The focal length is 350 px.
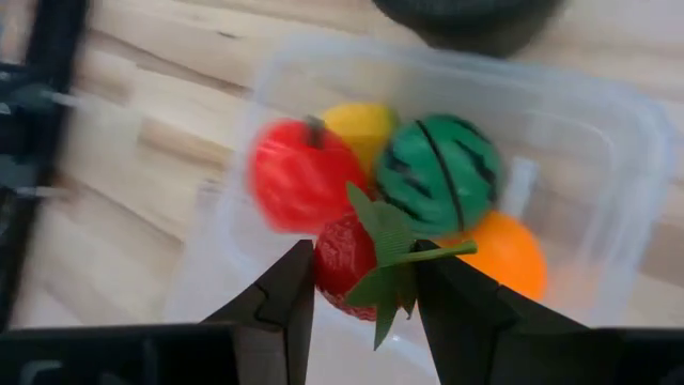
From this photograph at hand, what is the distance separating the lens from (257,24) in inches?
11.53

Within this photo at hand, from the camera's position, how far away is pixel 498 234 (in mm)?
165

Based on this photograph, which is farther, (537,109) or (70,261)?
(70,261)

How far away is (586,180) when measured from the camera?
0.193 meters

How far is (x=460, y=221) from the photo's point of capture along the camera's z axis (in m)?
0.155

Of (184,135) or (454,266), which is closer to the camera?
(454,266)

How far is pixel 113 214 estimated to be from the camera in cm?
35.3

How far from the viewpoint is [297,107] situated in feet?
0.891

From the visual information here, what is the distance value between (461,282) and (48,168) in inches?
18.97

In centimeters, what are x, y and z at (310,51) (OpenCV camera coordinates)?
(-2.3, -11.2, 27.0)

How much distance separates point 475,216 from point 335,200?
0.209 feet

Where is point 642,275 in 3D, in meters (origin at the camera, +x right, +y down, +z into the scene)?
(0.160, 0.042, 0.181)

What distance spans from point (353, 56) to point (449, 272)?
21.1 cm

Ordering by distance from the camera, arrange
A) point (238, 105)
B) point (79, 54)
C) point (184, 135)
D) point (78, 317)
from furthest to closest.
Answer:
point (79, 54)
point (78, 317)
point (184, 135)
point (238, 105)

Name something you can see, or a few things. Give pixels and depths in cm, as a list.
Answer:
- dark green melon (440, 174): 14.8 cm
- orange (506, 257): 16.1 cm
- red tomato (293, 174): 15.8 cm
- small red strawberry (347, 260): 9.5 cm
- yellow fruit (363, 126): 20.1 cm

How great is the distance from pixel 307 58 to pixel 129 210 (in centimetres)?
23.2

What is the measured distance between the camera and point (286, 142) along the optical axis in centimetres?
16.2

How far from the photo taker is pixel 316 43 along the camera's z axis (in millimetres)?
268
